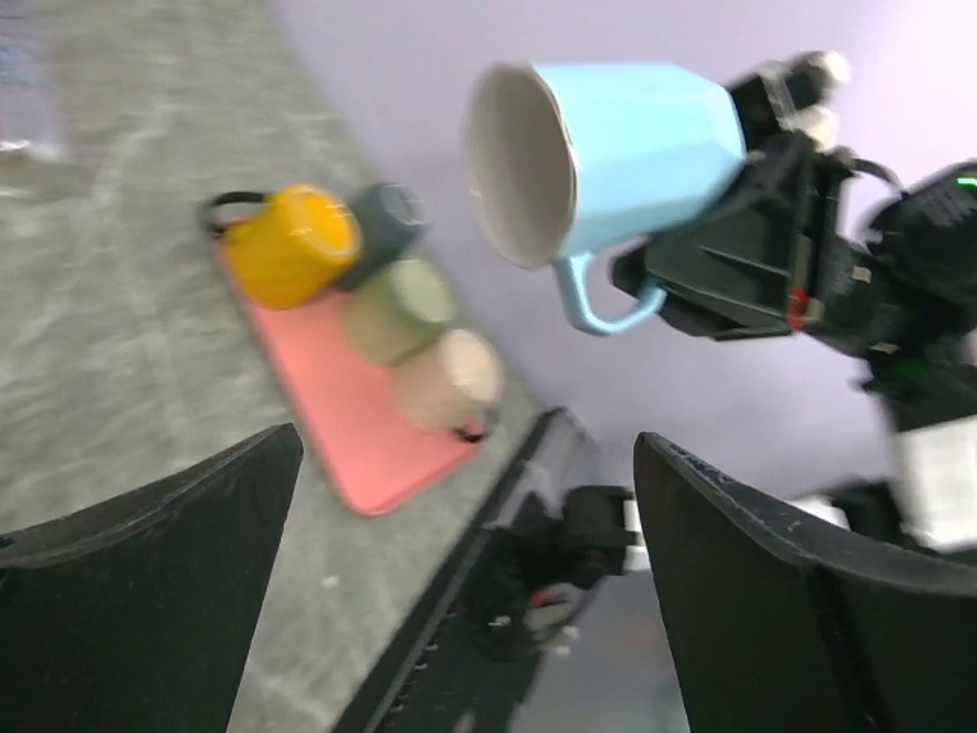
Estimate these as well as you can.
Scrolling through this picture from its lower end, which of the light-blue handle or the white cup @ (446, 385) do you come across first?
the white cup
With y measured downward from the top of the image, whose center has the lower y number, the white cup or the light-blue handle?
the light-blue handle
